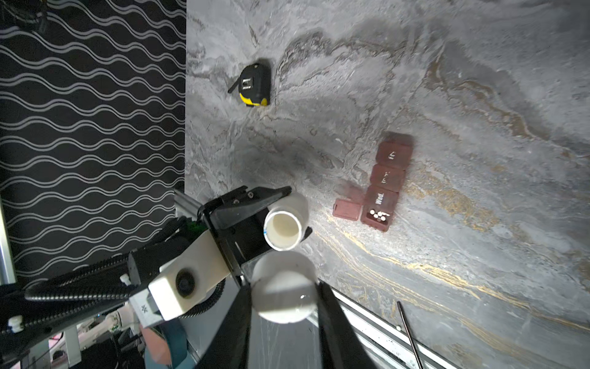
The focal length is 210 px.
How wide must the gripper open to fit around the black-and-yellow tape measure seen at <253, 83>? Use m. 0.072
